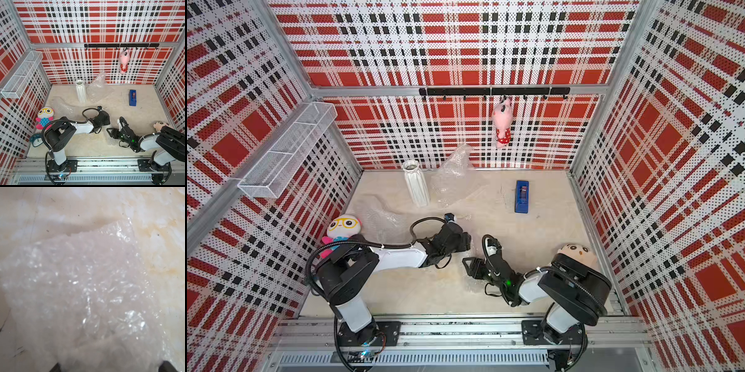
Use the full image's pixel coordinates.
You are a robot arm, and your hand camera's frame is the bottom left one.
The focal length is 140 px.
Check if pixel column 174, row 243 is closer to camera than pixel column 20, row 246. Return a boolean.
False
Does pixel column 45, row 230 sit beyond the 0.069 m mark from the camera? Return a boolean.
True
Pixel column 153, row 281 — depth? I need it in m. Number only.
0.158
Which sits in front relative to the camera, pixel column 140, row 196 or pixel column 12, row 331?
pixel column 12, row 331
